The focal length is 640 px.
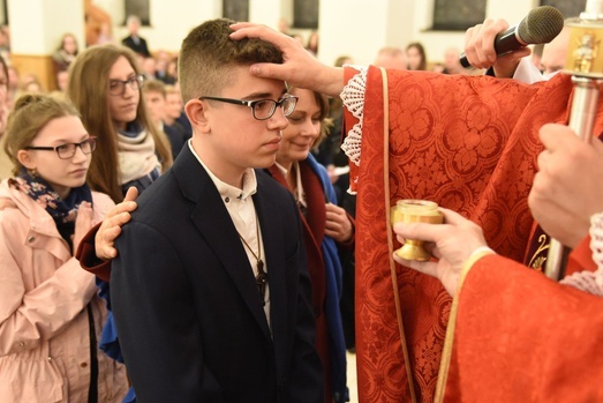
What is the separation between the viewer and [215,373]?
61.0 inches

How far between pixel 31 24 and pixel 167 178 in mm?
10809

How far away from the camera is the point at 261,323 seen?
1568 millimetres

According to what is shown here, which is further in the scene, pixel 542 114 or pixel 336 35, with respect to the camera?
pixel 336 35

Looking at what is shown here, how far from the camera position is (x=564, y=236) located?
113 cm

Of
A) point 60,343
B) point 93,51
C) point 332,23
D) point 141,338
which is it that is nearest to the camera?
point 141,338

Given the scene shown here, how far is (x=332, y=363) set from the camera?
225 cm

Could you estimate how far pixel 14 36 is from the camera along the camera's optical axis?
11.2 metres

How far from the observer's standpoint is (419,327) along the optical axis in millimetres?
1657

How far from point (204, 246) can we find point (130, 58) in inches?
66.0

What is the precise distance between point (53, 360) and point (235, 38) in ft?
4.00

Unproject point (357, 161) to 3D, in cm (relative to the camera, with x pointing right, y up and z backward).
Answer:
(15, 11, -171)

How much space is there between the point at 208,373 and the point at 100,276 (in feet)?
1.31

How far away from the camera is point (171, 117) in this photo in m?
5.53

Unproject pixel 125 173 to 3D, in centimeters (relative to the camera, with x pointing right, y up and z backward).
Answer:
(-76, 12, -271)

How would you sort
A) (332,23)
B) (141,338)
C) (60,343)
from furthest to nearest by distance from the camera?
(332,23), (60,343), (141,338)

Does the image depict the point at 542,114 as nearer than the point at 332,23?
Yes

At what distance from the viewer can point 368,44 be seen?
9.09 meters

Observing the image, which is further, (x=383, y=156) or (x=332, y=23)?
(x=332, y=23)

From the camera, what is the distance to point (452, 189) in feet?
5.39

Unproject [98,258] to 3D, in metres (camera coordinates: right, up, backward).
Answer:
(-0.53, -0.15, -1.65)

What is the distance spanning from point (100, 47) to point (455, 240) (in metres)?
2.13

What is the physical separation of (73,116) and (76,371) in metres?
0.91
